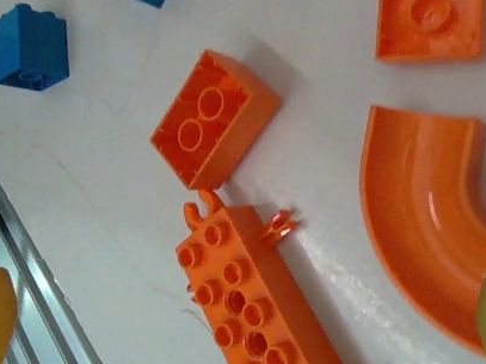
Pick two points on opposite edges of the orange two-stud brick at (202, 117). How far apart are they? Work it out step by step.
Actual size ≈ 3.6 cm
Edges: (175, 100), (249, 148)
Size in the image = sqrt((249 - 175)^2 + (148 - 100)^2) = 88 px
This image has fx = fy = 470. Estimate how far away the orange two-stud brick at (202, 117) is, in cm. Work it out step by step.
Distance from the camera = focal length * actual size / size in the image = 470 * 3.6 / 88 = 19.2 cm
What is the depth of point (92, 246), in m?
0.254
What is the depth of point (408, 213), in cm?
14.4
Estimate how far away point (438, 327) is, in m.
0.130
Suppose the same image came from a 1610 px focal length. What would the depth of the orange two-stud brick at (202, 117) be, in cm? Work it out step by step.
Distance from the camera = focal length * actual size / size in the image = 1610 * 3.6 / 88 = 65.9 cm
